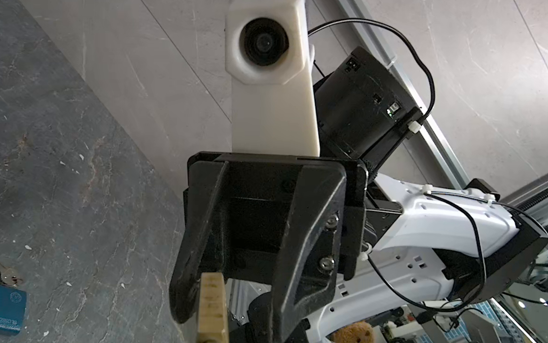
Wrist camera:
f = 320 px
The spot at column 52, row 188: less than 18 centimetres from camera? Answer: No.
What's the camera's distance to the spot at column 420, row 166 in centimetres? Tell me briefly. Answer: About 72.5 centimetres.
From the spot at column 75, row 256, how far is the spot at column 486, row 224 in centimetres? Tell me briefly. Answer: My estimate is 46.1 centimetres.
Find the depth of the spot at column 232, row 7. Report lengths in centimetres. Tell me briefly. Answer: Maybe 13.7 centimetres.
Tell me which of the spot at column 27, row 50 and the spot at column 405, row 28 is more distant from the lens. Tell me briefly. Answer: I think the spot at column 405, row 28.
